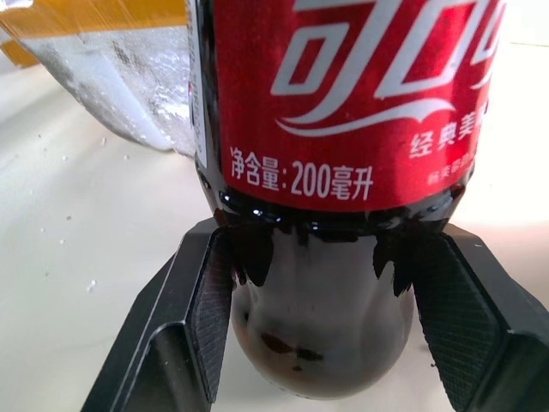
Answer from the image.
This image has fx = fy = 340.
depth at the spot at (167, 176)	20.7 cm
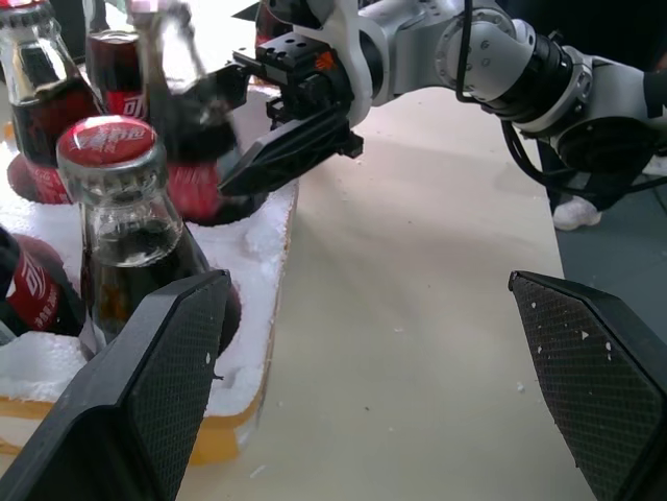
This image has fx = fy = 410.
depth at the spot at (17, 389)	14.1 cm
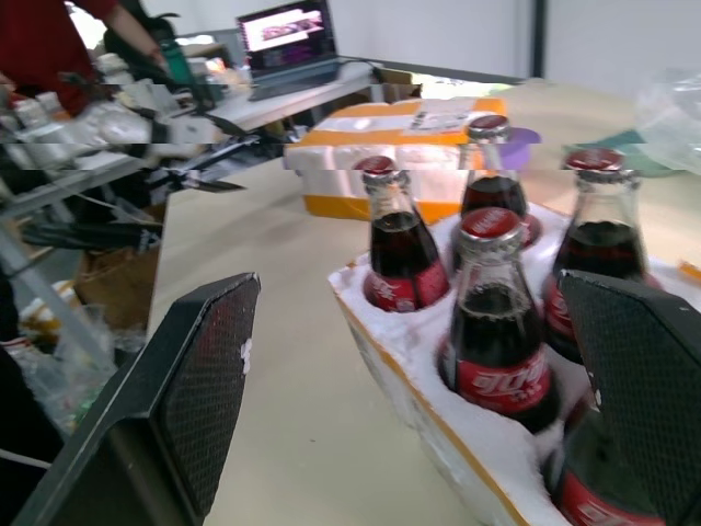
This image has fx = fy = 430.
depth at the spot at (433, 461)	27.0 cm
